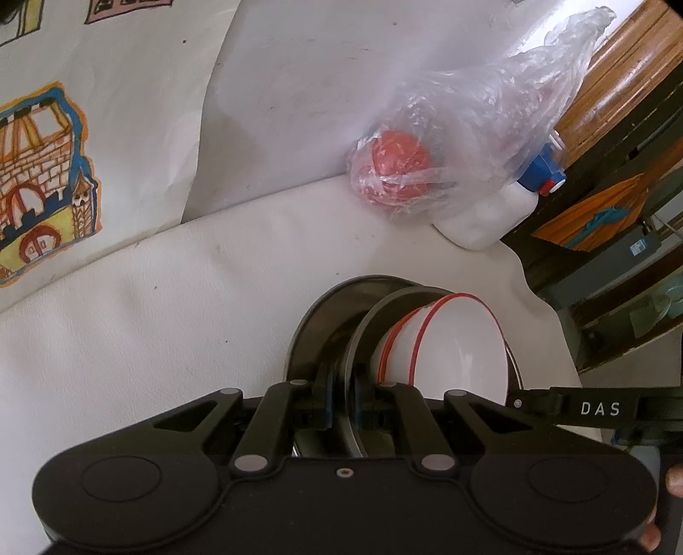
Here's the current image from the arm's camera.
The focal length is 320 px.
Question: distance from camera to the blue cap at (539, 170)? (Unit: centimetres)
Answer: 23.2

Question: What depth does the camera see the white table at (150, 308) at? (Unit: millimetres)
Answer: 161

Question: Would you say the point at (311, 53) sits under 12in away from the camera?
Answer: Yes.

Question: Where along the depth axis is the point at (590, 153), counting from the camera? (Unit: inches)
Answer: 15.5

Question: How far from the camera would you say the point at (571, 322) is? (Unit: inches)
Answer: 70.0

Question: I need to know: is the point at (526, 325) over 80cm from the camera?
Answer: No.

